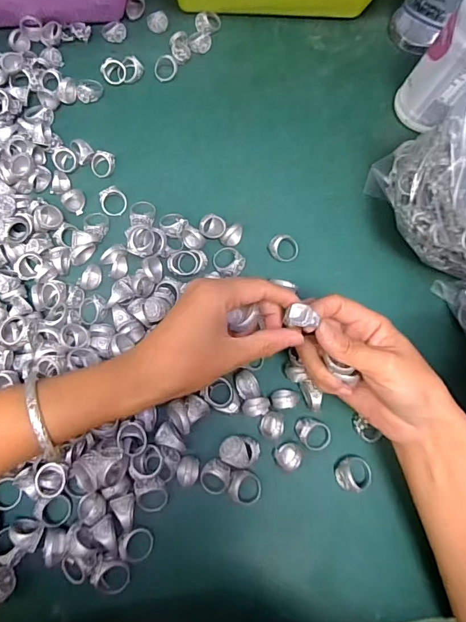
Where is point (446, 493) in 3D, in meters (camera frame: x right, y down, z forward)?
(0.139, 0.118, 0.333)

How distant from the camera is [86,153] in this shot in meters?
0.405

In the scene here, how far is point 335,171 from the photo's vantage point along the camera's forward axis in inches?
18.02

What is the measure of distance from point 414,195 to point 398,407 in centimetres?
17.4

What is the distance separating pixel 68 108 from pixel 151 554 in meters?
0.442

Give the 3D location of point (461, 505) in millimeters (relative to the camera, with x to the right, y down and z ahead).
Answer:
(146, 124, 330)

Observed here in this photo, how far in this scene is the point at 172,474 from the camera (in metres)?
0.371

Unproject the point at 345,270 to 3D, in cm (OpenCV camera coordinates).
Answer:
(10.6, -4.5, 44.2)

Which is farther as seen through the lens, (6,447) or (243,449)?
(243,449)

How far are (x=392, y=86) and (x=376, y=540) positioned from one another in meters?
0.449

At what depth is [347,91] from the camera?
0.476 m

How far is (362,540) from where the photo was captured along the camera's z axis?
390mm

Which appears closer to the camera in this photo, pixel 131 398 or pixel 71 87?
pixel 131 398

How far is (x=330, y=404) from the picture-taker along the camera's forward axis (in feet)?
1.320

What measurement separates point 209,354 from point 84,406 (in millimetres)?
87

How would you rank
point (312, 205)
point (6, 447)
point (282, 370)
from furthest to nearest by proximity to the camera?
point (312, 205)
point (282, 370)
point (6, 447)

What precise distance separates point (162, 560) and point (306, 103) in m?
0.468

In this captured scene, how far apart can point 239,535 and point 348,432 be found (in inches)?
4.95

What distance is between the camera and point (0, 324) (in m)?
0.350

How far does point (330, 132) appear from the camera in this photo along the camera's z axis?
0.467 metres

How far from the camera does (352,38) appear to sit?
1.592 ft

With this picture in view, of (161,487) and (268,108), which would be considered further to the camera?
(268,108)

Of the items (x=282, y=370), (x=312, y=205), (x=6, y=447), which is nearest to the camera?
(x=6, y=447)
